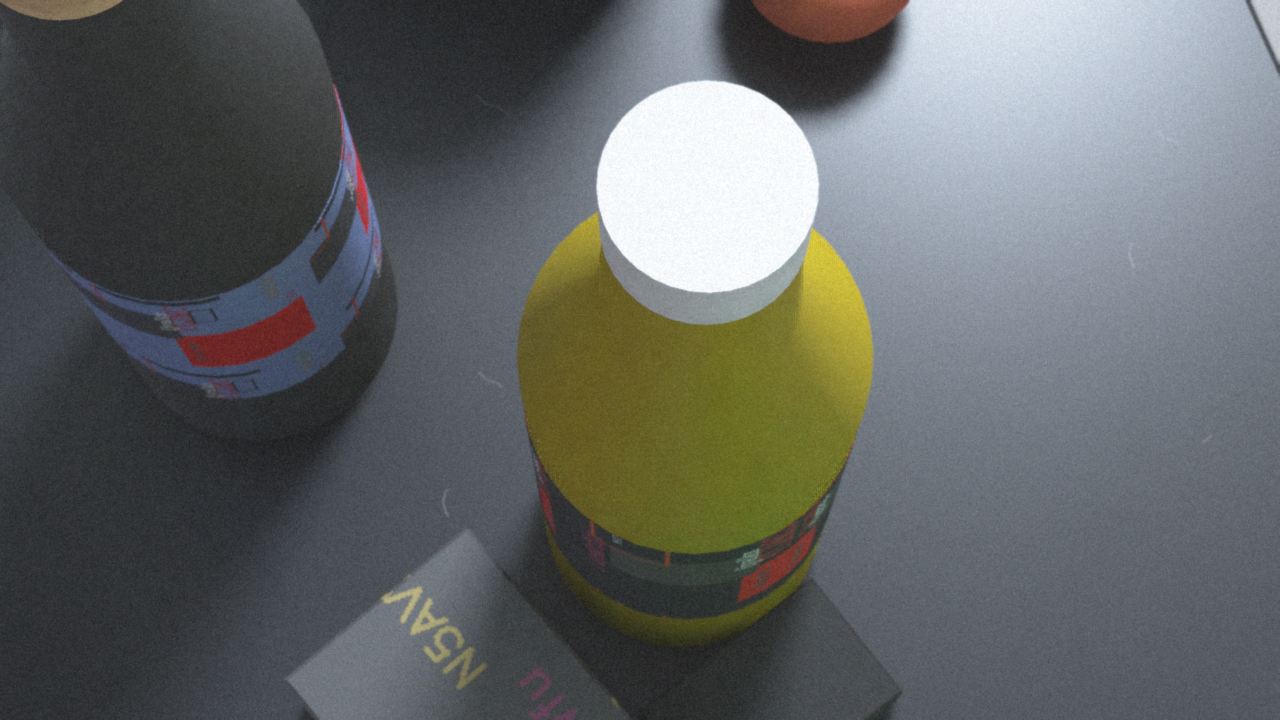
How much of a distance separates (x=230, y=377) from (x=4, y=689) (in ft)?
0.316

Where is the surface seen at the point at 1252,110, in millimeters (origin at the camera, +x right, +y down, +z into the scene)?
(138, -56, 619)

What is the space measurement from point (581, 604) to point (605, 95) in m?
0.116

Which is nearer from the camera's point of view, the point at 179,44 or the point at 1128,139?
the point at 179,44

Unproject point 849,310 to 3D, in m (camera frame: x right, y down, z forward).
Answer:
(0.034, -0.008, 0.451)

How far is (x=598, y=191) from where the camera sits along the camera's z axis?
0.372m

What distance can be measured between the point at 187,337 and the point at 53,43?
0.114 m

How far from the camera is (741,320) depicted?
38.9cm

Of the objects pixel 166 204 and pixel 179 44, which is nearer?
pixel 179 44

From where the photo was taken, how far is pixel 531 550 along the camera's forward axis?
1.950ft

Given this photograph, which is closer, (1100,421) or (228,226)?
(228,226)

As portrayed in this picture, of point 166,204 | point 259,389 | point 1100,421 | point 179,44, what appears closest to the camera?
point 179,44

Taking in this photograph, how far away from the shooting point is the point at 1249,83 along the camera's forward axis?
620 millimetres

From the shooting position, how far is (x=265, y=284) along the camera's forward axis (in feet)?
1.624

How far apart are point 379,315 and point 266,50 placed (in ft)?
0.439

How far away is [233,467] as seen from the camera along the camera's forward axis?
23.58 inches

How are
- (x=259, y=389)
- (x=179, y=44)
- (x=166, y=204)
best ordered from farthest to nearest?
(x=259, y=389), (x=166, y=204), (x=179, y=44)

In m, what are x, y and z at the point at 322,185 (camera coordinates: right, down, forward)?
(-0.056, -0.031, 0.484)

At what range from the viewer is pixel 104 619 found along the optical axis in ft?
1.938

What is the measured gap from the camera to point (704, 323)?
385 mm

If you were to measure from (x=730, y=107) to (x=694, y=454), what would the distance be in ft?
0.257

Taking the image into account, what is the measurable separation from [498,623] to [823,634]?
70mm

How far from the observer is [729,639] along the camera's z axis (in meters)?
0.589
